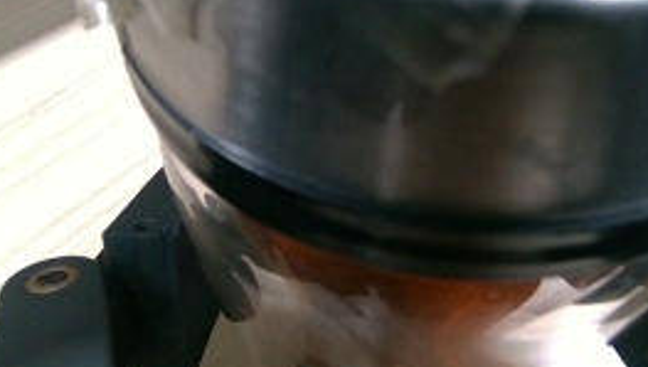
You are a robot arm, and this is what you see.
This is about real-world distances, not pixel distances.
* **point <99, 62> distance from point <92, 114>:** 26mm
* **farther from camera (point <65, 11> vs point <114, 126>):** point <65, 11>
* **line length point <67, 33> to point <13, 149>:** 57mm
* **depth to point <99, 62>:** 189mm
